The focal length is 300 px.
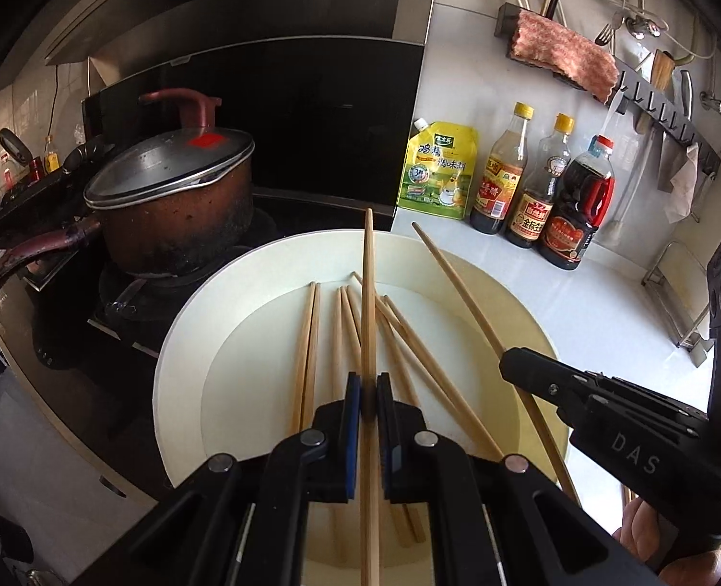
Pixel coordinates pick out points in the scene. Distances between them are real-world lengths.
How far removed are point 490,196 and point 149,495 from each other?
0.58 metres

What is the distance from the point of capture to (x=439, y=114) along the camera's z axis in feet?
1.43

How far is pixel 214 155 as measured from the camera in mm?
213

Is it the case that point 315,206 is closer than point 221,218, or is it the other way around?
point 221,218

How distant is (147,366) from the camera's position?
0.752 ft

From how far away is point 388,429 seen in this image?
0.270 ft

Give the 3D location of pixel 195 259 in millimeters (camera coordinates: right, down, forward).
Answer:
(-155, -33, 244)

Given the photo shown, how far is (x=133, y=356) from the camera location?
0.23m

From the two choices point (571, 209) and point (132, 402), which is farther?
point (571, 209)

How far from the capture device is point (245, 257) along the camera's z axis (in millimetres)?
235

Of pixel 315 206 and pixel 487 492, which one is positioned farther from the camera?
pixel 315 206

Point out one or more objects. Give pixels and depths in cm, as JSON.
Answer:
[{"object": "lidded pot", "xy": [177, 202], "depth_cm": 19.8}, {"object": "white basin", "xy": [186, 331], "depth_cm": 18.6}]

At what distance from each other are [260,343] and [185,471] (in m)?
0.13

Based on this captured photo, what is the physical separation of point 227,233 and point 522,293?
38.3 centimetres

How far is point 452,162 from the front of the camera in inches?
18.50

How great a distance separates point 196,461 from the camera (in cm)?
14.3

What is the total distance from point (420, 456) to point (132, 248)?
0.913 ft

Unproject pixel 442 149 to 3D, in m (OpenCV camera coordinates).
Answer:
(0.144, -0.260, 0.468)
